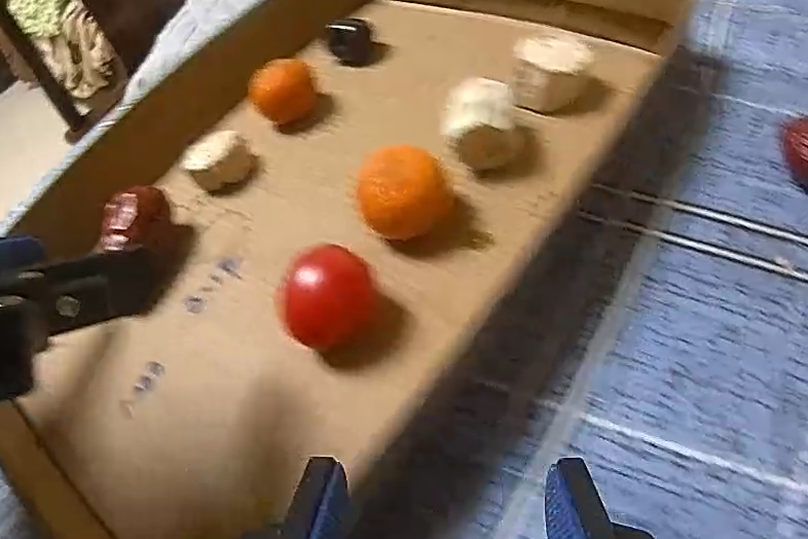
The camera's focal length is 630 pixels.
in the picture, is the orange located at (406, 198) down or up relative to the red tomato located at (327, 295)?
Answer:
up
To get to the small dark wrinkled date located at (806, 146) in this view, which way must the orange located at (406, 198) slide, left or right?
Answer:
right
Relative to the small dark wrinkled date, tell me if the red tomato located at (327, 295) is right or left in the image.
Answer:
left
